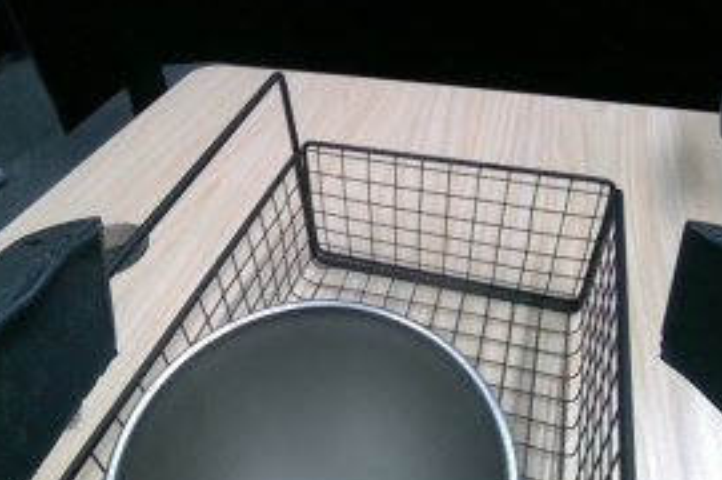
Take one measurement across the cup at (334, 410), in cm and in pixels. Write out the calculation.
Actual size ~ 8.1 cm
Opposite edges: (137, 410), (499, 410)
Apparent size = 499 - 137 = 362 px
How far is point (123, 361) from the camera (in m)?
0.29
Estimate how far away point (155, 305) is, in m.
0.32
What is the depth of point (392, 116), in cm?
45.4
